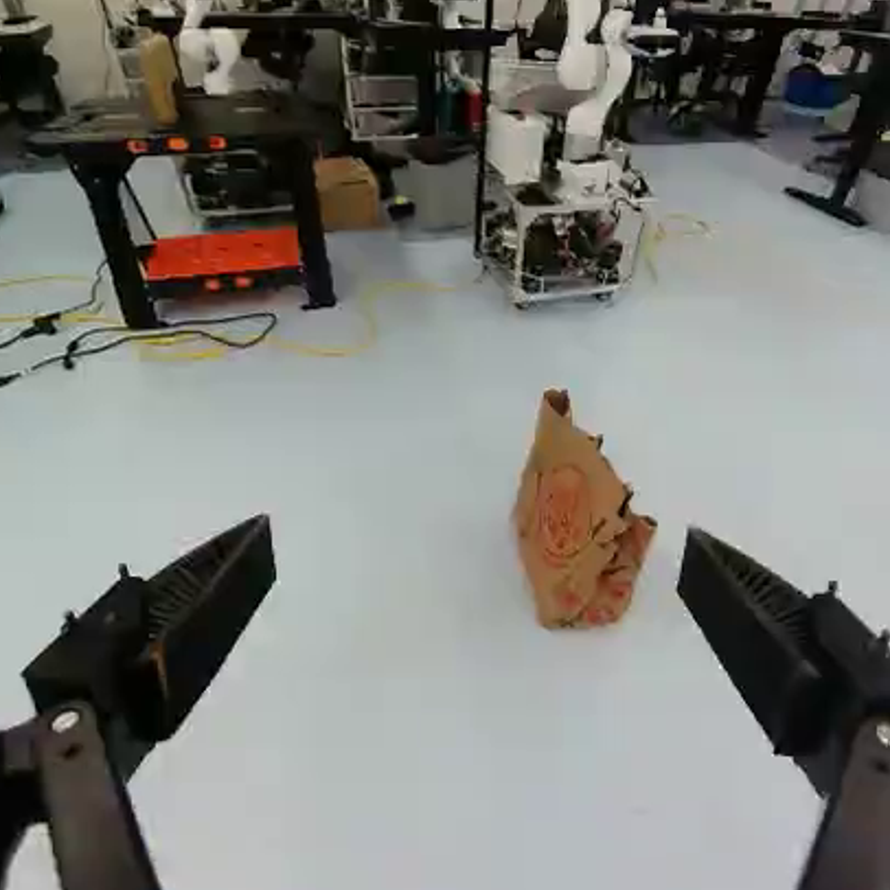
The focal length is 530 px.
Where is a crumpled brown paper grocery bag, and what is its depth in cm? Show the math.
Location: (582, 520)
Endpoints: (584, 430), (584, 628)
Size in the image = 628 - 430 = 198 px
True size ≈ 40.1 cm
Depth = focal length * true size / size in the image = 530 * 40.1 / 198 = 107.3 cm
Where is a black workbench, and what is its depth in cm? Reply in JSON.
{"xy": [191, 137], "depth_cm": 149.5}
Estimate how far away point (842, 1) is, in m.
4.31
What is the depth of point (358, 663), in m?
1.01
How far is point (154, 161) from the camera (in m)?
3.45
